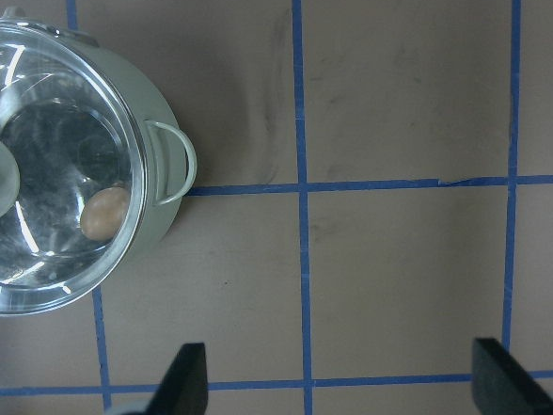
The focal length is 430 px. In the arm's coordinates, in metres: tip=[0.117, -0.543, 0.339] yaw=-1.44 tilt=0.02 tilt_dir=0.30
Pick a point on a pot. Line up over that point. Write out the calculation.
Pot: pixel (99, 160)
Spot straight below the gripper: (315, 218)
Error right in the picture ≈ -0.223 m
Error up in the picture ≈ 0.071 m
Picture right, in the arm's axes = (cos(yaw), sin(yaw)) = (cos(-1.44), sin(-1.44)) = (0.130, -0.991)
Picture up, in the arm's axes = (-sin(yaw), cos(yaw)) = (0.991, 0.130)
Move = error right × picture right + error up × picture up = -0.223 × (0.130, -0.991) + 0.071 × (0.991, 0.130) = (0.041, 0.230) m
New position = tip + move = (0.117, -0.543) + (0.041, 0.230) = (0.158, -0.313) m
Distance to move = √(0.041² + 0.230²) = 0.234 m
Already lined up (within 0.02 m)? 0.234 ≥ 0.02, so no
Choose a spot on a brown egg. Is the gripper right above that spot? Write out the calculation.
Brown egg: pixel (103, 215)
Spot straight below the gripper: (315, 218)
Error right in the picture ≈ -0.206 m
Error up in the picture ≈ 0.018 m
Picture right, in the arm's axes = (cos(yaw), sin(yaw)) = (cos(-1.44), sin(-1.44)) = (0.130, -0.991)
Picture up, in the arm's axes = (-sin(yaw), cos(yaw)) = (0.991, 0.130)
Move = error right × picture right + error up × picture up = -0.206 × (0.130, -0.991) + 0.018 × (0.991, 0.130) = (-0.009, 0.206) m
New position = tip + move = (0.117, -0.543) + (-0.009, 0.206) = (0.108, -0.337) m
Distance to move = √((-0.009)² + 0.206²) = 0.206 m
Lined up (within 0.02 m)? 0.206 ≥ 0.02, so no
